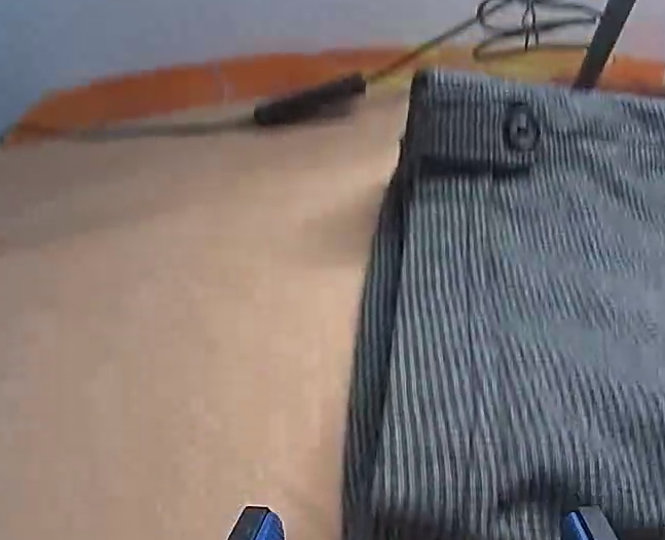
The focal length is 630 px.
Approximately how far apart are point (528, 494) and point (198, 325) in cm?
16.0

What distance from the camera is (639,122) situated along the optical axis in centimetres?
28.5

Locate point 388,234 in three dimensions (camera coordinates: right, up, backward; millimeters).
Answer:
(25, 16, -282)

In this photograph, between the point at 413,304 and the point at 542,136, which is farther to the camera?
the point at 542,136

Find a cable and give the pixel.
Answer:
(518, 13)

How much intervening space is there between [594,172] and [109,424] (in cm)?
24.1

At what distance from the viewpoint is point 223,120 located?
1.292 ft

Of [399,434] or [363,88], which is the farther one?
[363,88]

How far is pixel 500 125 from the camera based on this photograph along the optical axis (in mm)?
273

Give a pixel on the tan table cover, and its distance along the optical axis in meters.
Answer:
[76, 445], 0.222 meters

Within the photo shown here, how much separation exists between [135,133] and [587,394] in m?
0.33

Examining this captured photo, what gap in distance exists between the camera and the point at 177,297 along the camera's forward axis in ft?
0.90

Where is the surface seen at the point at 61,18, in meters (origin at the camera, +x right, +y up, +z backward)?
(-0.222, 0.205, -0.448)

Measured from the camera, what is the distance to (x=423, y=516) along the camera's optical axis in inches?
5.29

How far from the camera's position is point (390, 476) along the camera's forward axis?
0.14 meters

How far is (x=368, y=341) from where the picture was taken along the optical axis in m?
0.24

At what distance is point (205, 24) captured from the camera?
454mm

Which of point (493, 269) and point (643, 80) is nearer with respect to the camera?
point (493, 269)

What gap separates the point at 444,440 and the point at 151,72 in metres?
0.42
